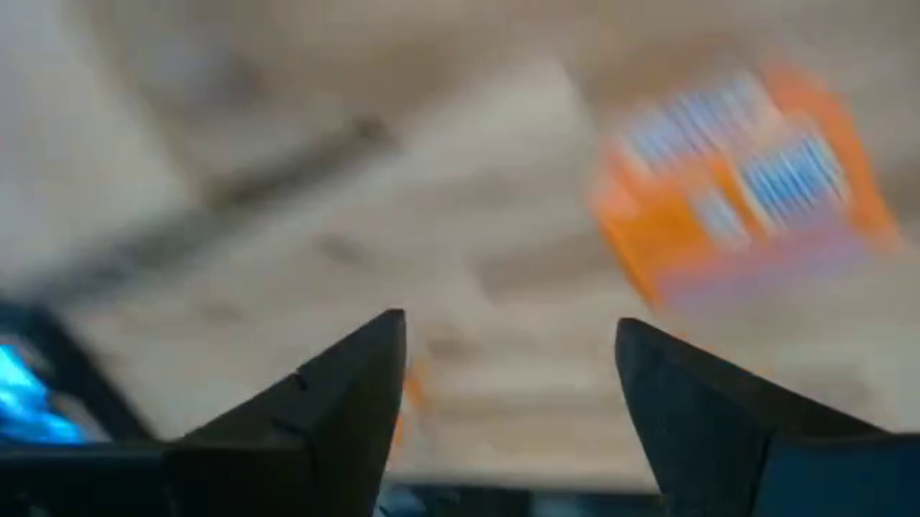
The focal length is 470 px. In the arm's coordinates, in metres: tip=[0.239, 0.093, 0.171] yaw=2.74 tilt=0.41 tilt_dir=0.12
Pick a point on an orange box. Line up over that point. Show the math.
Orange box: at (739, 206)
Where the gripper would land: (605, 127)
Error right in the image: about 0.076 m
Error up in the image: about -0.035 m
Image right, in the arm's axes = (cos(yaw), sin(yaw)) = (cos(2.74), sin(2.74)) = (-0.920, 0.391)
Image up, in the arm's axes = (-sin(yaw), cos(yaw)) = (-0.391, -0.920)
Move = error right * image right + error up * image up = 0.076 * (-0.920, 0.391) + (-0.035) * (-0.391, -0.920) = (-0.056, 0.062) m
New position = tip + move = (0.239, 0.093) + (-0.056, 0.062) = (0.183, 0.155) m
Length of the move = sqrt((-0.056)^2 + 0.062^2) = 0.084 m
Lined up already (within 0.02 m)? 0.084 >= 0.02, so no
